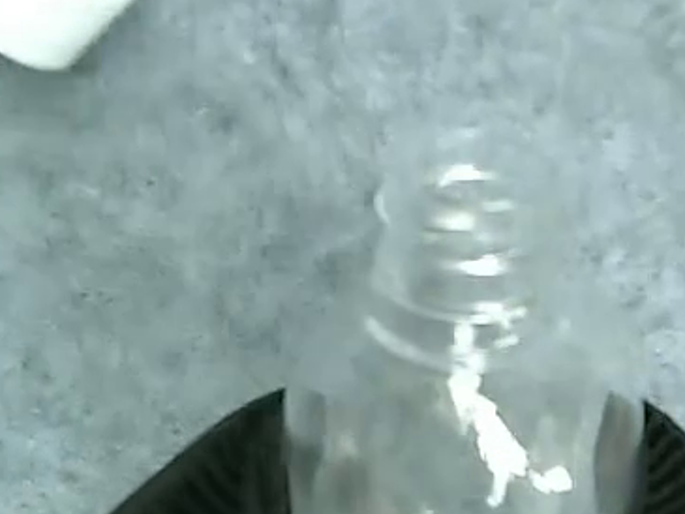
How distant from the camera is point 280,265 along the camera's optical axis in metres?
0.148

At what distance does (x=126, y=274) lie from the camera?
0.503ft

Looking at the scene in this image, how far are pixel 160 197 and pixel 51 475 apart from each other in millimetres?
70

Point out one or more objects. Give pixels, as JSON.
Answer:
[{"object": "held bottle", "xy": [470, 441]}]

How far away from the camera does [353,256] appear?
0.142 metres

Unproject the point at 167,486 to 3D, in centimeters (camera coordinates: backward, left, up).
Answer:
(-10.2, 2.0, -2.7)

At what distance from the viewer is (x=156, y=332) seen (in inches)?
6.25

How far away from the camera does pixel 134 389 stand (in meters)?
0.166

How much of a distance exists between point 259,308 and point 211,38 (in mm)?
48

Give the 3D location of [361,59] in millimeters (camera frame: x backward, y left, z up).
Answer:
(-128, -3, 30)

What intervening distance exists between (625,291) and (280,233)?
0.195 feet

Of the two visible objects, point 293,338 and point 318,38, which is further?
point 293,338

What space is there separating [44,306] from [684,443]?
11.2cm

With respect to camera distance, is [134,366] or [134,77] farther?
[134,366]

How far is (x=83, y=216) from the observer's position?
0.488 ft

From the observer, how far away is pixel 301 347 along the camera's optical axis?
0.156 m

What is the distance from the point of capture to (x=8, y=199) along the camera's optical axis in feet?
0.489

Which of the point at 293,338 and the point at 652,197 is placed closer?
the point at 652,197
